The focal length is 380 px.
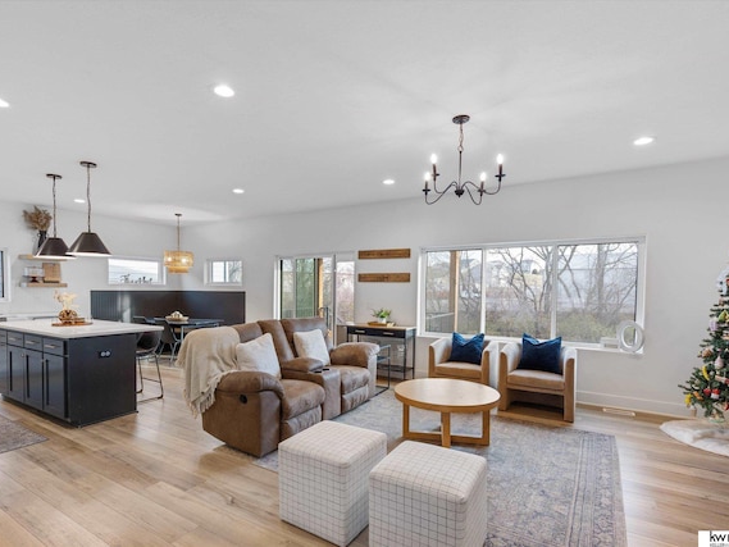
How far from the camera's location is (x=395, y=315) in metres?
5.96

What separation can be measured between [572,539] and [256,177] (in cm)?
445

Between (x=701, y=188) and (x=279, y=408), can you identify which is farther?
(x=701, y=188)

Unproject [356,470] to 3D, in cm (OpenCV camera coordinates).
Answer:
(-5, 114, 219)

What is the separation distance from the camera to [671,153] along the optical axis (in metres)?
3.88

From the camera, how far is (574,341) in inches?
192

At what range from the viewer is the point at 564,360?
4.16 metres

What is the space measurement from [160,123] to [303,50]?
5.39 ft

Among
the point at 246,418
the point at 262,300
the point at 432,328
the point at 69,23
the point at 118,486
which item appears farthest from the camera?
the point at 262,300

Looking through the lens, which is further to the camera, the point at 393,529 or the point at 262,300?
the point at 262,300

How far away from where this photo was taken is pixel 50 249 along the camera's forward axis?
4.30 meters

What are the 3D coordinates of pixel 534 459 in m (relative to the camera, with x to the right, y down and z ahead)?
(1.40, 1.53, 3.18)

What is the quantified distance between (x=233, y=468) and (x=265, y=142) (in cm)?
281

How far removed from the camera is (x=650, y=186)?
4.37 m

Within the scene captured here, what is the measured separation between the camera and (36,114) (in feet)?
9.36

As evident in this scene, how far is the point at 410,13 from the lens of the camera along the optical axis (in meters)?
1.83

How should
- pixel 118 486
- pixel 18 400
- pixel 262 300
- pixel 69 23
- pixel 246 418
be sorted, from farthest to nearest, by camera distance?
pixel 262 300 > pixel 18 400 > pixel 246 418 > pixel 118 486 > pixel 69 23

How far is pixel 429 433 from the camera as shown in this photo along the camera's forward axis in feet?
11.7

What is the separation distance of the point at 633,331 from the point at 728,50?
3.23 m

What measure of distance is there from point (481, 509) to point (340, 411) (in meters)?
2.20

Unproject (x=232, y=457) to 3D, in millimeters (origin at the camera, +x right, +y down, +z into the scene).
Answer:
(-1094, 1524, 3084)

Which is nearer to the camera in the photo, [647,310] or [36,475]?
[36,475]

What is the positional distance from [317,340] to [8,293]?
5.30 meters
